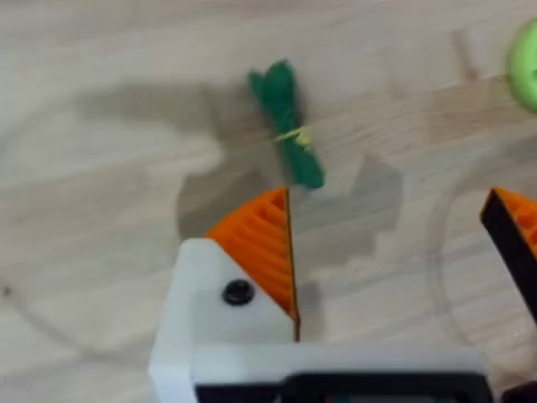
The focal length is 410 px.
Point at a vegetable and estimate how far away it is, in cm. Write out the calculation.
Location: (289, 123)
Endpoints: (267, 68), (303, 186)
Apparent size = √((303 - 267)² + (186 - 68)²) = 123 px
Real size ≈ 9.8 cm
Depth = focal length × real size / apparent size = 410 × 9.8 / 123 = 32.7 cm
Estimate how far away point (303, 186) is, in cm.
34.1
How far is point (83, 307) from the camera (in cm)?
30.6
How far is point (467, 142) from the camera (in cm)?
37.5
